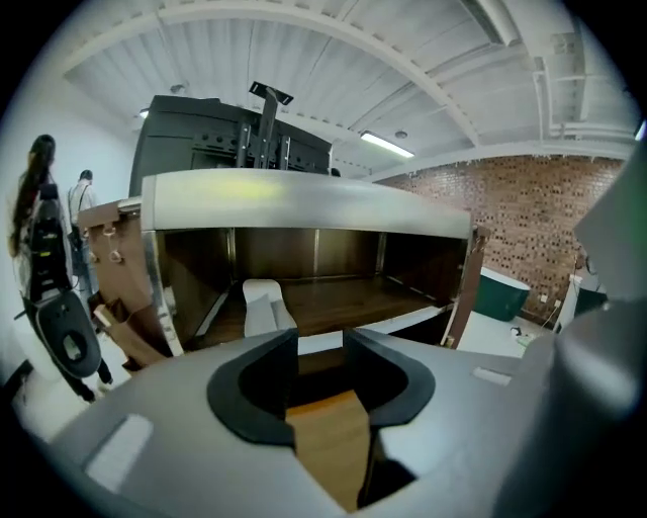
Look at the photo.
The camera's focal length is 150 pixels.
[request] Tell me whether the spot at <210, 150> is closer to the camera than the slipper at <265, 306>. Yes or no?
[reply] no
[request] What's the distance from my viewpoint to the spot at <225, 254>?
[reply] 535 mm
[request] Which one is closer to the lens, the spot at <367, 323> or the spot at <448, 144>, in this image?
[reply] the spot at <367, 323>
[request] Distance of the spot at <290, 257> from the lens?
[reply] 650 mm
